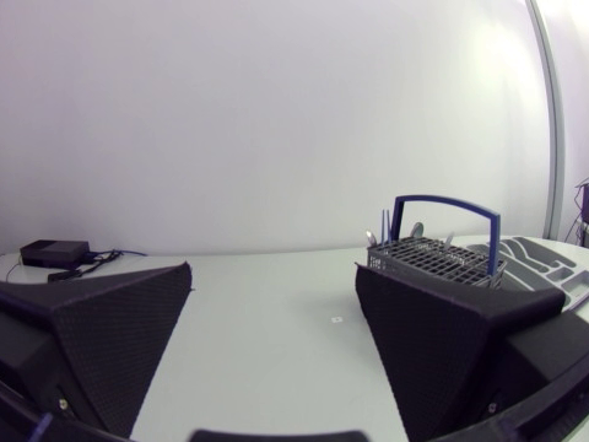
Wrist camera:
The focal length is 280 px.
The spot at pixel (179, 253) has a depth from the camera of 792 millimeters.
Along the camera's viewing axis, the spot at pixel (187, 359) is 354 millimeters out.
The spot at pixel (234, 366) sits 349 millimeters from the camera.
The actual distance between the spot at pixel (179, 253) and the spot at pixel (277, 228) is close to 310 millimeters.
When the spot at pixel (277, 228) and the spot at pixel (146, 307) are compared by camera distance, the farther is the spot at pixel (277, 228).
